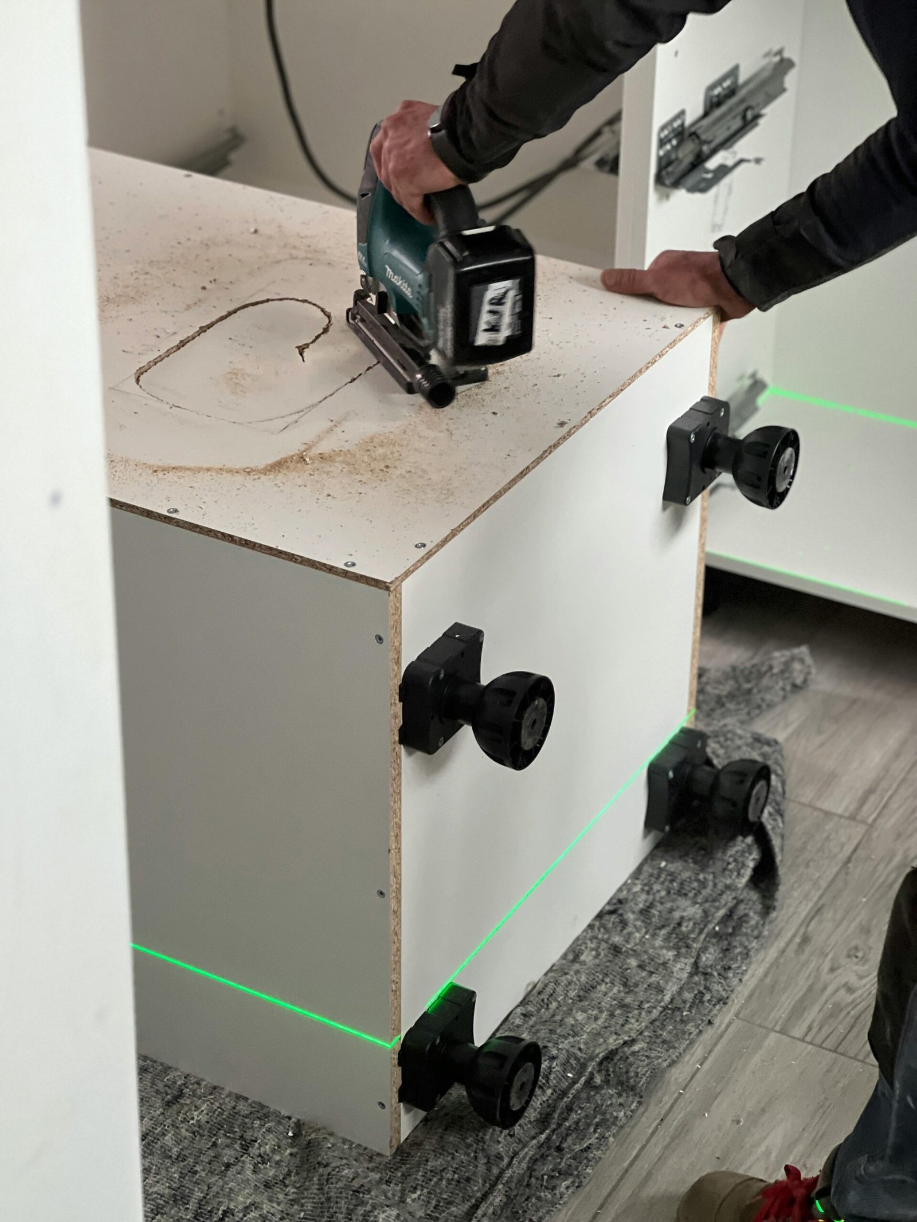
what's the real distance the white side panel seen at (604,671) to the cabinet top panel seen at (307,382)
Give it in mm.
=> 429 millimeters.
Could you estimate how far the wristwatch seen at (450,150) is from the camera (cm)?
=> 219.5 centimeters.
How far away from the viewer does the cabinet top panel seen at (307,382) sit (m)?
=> 2.313 meters.
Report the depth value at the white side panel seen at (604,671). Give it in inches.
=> 96.9 inches.
